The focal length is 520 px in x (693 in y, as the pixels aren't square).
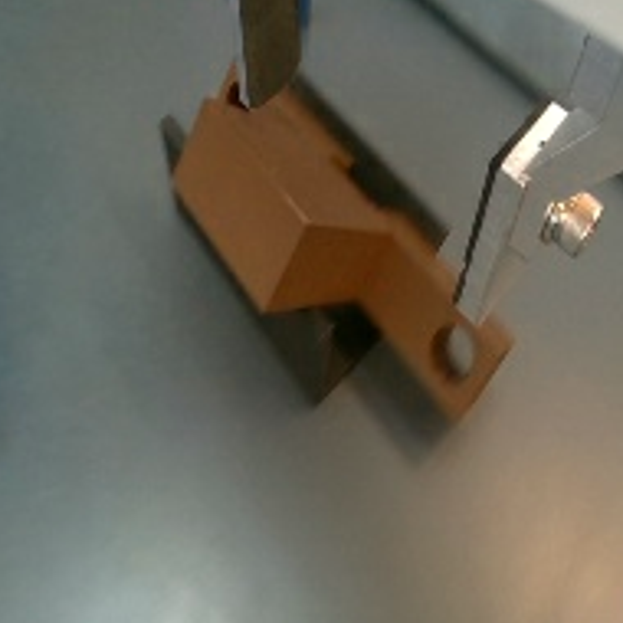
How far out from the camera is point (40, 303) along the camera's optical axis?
10.27 inches

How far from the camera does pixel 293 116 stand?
288 millimetres

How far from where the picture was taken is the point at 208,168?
0.19 meters

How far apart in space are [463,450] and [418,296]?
0.202ft

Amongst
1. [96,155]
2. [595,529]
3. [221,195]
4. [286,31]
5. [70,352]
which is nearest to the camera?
[286,31]

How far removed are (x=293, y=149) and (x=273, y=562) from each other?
0.426 feet

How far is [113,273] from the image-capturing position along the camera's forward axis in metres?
0.27

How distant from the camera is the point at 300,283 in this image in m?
0.19

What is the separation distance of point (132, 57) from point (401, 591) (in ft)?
0.97

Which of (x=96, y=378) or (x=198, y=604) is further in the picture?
(x=96, y=378)

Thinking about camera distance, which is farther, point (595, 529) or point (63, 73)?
point (63, 73)

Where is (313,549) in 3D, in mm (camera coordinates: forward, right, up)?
(219, 1, -74)

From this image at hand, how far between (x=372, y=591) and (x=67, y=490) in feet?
0.43

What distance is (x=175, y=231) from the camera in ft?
0.93

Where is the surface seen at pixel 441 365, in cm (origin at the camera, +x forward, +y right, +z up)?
(23.1, 5.9, -1.8)

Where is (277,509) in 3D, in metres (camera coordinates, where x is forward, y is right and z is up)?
(0.225, -0.015, -0.064)

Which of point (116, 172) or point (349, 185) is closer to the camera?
point (349, 185)

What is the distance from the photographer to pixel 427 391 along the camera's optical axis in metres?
0.25

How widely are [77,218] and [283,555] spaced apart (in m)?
0.18

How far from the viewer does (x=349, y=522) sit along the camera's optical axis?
8.82 inches

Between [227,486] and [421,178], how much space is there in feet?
0.58

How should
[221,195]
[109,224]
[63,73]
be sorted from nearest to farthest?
[221,195], [109,224], [63,73]

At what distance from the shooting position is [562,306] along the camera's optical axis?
0.28 metres
